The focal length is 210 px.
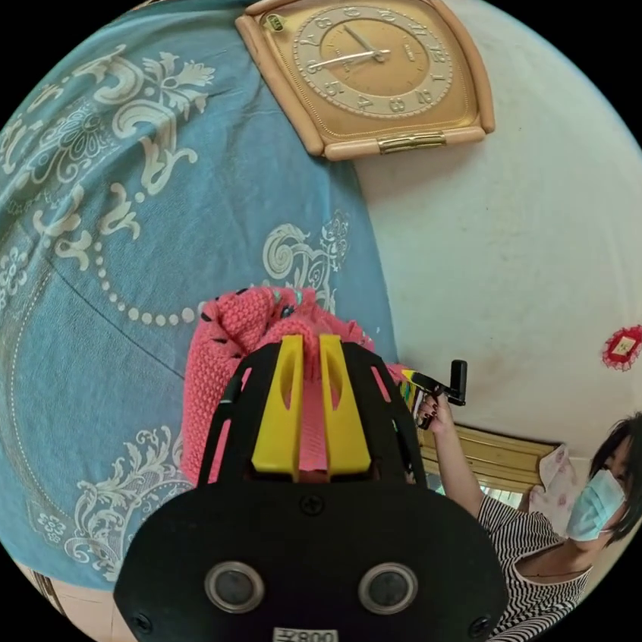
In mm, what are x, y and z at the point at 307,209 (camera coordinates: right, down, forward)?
(-25, -230, 407)

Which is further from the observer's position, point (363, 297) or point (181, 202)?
point (363, 297)

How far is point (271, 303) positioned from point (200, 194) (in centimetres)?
18.3

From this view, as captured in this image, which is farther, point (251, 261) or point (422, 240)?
point (422, 240)

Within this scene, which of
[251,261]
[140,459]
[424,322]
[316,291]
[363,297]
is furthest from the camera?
[424,322]

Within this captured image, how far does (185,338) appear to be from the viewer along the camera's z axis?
241 millimetres

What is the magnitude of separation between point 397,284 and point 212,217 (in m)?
0.744

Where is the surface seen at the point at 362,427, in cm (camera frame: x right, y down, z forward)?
(1.6, 3.9, 7.2)

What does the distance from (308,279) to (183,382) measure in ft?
1.004

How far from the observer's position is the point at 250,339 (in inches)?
11.11

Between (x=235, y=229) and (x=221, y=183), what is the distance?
7.2 centimetres

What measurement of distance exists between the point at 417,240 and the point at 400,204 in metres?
0.134

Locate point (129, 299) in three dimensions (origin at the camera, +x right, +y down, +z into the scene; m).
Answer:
(-0.209, -0.030, 0.176)

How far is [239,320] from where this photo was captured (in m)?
0.258

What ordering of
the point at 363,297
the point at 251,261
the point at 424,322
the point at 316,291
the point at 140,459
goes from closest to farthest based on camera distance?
the point at 140,459, the point at 251,261, the point at 316,291, the point at 363,297, the point at 424,322

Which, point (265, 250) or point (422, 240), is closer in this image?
point (265, 250)

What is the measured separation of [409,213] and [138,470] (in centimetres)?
85.0

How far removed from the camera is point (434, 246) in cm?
63.4

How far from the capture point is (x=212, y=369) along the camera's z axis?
225 mm

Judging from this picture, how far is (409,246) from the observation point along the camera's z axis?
681 millimetres

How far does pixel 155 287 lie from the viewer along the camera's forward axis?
0.202 metres

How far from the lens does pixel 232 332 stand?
0.255 meters

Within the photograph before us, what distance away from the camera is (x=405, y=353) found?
3.894ft
